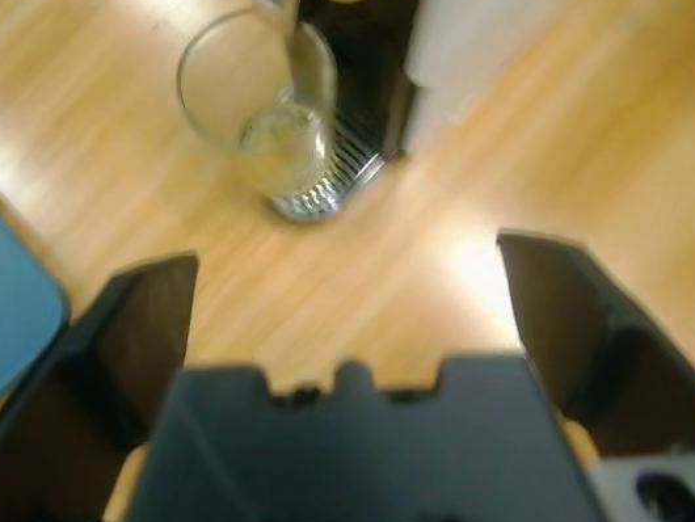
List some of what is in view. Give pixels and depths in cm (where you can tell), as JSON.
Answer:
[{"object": "little metal drip grate", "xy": [325, 188], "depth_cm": 26.5}, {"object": "coffee", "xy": [281, 143]}, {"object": "glass tumbler", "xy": [260, 104]}]

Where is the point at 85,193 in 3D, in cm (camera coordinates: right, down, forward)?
(-19.4, -5.0, 29.0)

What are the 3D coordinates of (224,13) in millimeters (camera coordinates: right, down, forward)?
(-96, -192, 311)

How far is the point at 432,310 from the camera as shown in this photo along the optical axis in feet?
0.912

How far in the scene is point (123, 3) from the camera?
0.313 meters

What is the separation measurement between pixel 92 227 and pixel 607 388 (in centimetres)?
32.2

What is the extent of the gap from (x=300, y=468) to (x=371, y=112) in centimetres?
21.6

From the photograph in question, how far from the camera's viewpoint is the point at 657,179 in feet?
0.959

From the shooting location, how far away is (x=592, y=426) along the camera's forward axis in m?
0.080

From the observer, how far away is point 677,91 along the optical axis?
0.993 feet

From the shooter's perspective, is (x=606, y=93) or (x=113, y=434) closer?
(x=113, y=434)

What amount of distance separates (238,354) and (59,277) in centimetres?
14.2

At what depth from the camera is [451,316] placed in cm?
27.7

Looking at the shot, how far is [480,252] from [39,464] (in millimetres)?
271

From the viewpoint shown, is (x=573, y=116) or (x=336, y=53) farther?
(x=573, y=116)

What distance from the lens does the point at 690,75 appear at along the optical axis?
305 millimetres

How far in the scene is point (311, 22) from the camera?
0.192m
